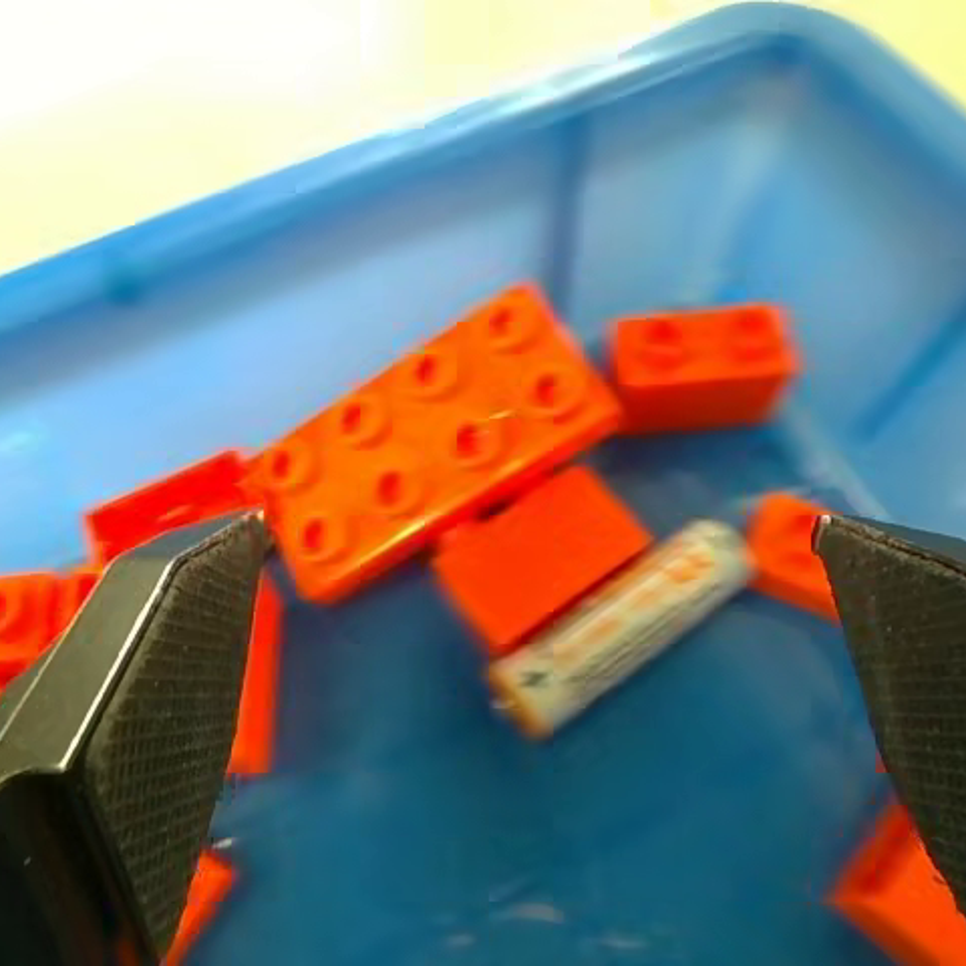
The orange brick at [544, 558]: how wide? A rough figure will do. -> 2 centimeters
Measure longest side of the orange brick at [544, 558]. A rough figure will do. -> 4 centimeters
